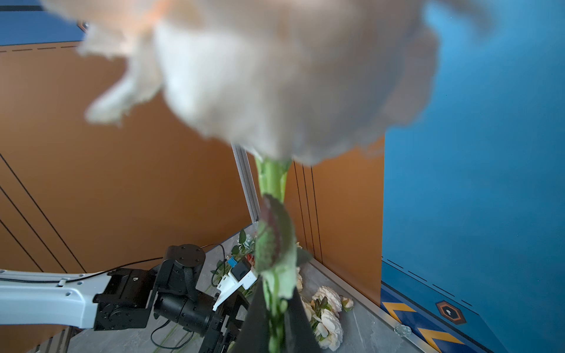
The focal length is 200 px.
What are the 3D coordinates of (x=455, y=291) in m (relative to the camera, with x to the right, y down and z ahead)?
(0.342, 0.213, 0.378)

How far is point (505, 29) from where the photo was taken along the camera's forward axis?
22.1cm

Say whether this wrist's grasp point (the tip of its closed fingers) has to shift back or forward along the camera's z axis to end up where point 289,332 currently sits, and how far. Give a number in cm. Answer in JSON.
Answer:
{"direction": "back", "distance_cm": 3.1}

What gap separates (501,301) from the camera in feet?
1.064

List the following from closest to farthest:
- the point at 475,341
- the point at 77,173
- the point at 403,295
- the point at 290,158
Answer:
the point at 290,158 → the point at 475,341 → the point at 403,295 → the point at 77,173

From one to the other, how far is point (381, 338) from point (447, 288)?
7.70 inches

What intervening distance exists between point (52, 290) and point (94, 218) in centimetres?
42.0

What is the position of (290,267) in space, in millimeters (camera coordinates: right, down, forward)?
(5, 32, 71)

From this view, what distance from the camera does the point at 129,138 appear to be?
645mm

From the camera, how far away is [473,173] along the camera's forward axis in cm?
29.0

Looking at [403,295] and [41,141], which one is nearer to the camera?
[403,295]

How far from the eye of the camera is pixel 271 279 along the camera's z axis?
0.071 metres

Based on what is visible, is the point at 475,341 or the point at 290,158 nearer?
the point at 290,158

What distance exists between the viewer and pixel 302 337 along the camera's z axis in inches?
2.38

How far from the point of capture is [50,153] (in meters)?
0.547

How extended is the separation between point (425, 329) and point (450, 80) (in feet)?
1.679

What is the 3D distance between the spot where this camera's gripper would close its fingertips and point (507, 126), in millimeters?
343

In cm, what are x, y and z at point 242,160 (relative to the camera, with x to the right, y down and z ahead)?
(-15.0, -4.9, 88.5)

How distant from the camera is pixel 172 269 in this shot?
13.95 inches

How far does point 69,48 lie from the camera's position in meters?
0.526

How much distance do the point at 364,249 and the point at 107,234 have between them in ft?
2.661

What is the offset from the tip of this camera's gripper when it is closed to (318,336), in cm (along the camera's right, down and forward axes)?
(10.1, 32.0, 38.3)

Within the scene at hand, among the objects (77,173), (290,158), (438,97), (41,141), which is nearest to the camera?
(290,158)

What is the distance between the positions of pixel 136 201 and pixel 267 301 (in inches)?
31.12

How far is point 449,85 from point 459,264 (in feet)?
0.961

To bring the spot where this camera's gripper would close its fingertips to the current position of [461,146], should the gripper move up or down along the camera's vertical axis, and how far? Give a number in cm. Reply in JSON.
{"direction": "up", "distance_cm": 8.6}

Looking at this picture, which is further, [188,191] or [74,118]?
[188,191]
